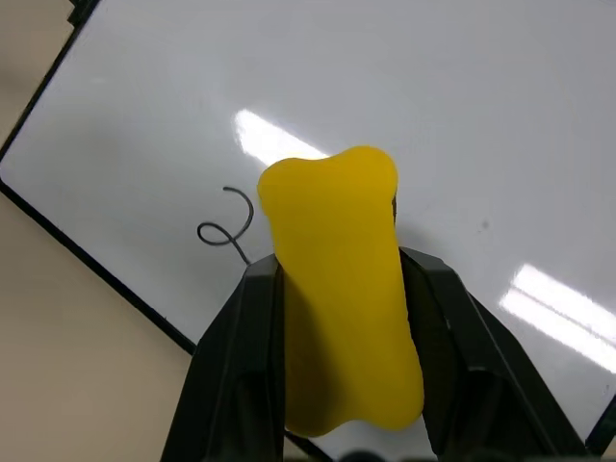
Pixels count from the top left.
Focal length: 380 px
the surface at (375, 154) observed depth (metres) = 0.096
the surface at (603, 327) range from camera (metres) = 0.117
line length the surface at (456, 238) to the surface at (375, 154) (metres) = 0.056
